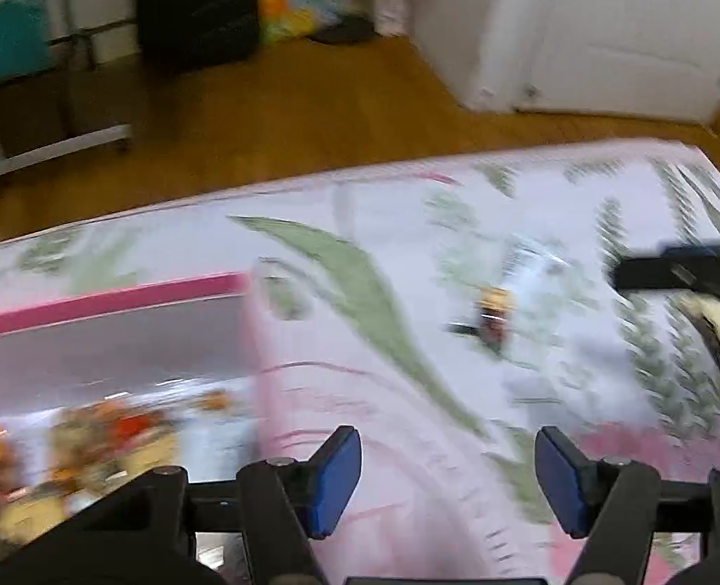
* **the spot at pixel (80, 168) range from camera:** 1106 millimetres
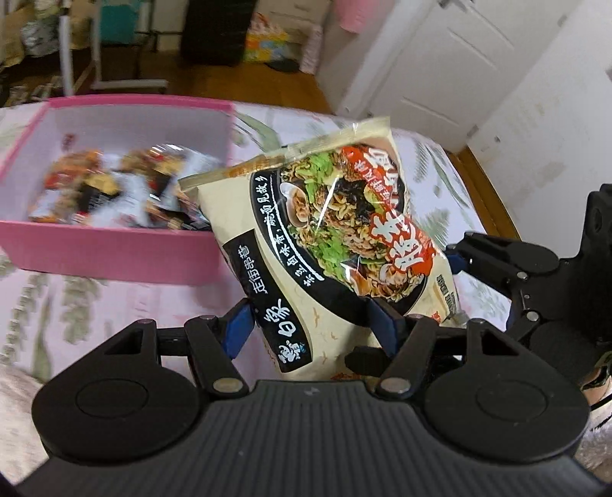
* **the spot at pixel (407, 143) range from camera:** 649 millimetres
